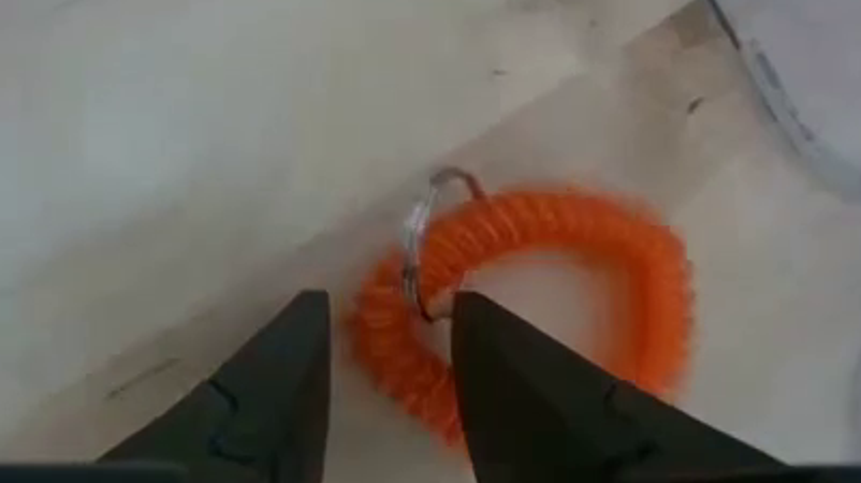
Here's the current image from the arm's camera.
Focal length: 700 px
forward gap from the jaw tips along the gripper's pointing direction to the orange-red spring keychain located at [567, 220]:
1.3 centimetres
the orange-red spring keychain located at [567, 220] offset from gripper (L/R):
Right by 3.0 centimetres
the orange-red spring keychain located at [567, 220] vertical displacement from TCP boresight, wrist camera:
Up by 1.3 centimetres
